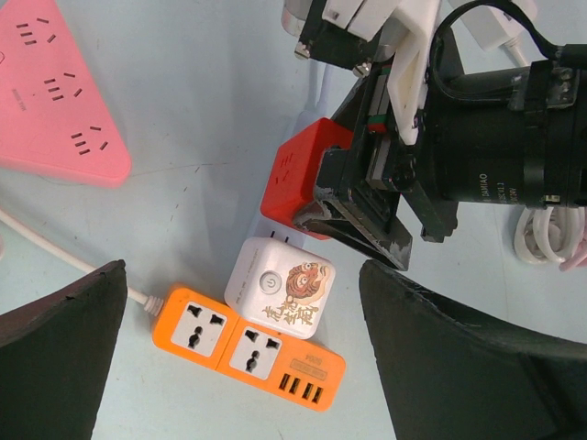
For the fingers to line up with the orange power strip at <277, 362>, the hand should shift 2.6 cm right.
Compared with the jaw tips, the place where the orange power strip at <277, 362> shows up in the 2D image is lower.
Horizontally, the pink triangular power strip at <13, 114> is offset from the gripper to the left.
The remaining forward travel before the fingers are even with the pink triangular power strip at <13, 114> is 14.4 cm.
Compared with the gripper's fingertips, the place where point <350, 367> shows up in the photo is lower.
